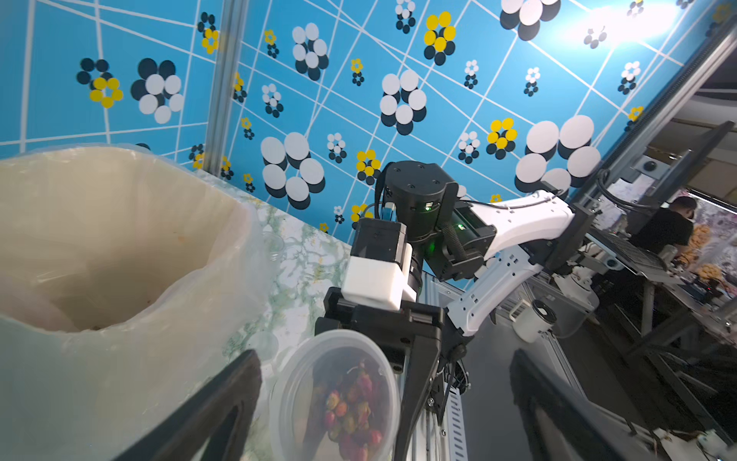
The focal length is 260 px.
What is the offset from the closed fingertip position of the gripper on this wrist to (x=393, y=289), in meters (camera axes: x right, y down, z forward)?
(0.007, -0.012, 0.051)

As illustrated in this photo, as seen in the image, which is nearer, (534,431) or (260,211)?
(534,431)

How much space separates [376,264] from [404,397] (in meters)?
0.092

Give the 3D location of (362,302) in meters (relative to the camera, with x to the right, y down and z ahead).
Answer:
(-0.011, 0.049, 0.157)

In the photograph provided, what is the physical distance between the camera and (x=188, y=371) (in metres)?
0.228

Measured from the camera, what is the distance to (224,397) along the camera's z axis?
0.251ft

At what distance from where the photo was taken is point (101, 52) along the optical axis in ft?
1.449

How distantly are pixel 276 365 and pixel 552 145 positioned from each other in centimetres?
80.8

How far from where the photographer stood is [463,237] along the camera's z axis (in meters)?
0.298

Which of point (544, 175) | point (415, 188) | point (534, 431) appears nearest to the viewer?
point (534, 431)

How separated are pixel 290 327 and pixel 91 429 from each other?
14.15 inches

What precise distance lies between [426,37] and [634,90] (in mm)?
510

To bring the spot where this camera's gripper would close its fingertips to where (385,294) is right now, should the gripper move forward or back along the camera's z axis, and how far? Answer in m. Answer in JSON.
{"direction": "forward", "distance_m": 0.049}

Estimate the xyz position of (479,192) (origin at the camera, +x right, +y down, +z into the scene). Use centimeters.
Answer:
(29.5, -6.8, 77.5)

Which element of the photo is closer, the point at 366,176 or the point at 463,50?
the point at 463,50

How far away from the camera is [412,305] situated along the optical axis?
210mm

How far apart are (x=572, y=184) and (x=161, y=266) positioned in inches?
37.35

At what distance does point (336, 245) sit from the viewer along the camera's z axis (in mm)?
818

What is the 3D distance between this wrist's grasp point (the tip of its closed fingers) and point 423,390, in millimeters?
102

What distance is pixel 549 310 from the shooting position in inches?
32.61

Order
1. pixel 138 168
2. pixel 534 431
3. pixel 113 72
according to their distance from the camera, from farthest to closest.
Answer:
pixel 113 72 → pixel 138 168 → pixel 534 431

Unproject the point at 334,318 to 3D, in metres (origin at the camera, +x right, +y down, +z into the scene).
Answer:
(-0.039, 0.080, 0.217)

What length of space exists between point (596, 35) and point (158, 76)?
3.178ft

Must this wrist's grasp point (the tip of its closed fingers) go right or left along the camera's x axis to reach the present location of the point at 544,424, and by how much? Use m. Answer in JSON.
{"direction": "right", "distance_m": 0.050}

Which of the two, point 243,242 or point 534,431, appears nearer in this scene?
point 534,431

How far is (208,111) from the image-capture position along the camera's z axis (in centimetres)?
73.2

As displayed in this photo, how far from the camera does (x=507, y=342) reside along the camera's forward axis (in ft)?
2.685
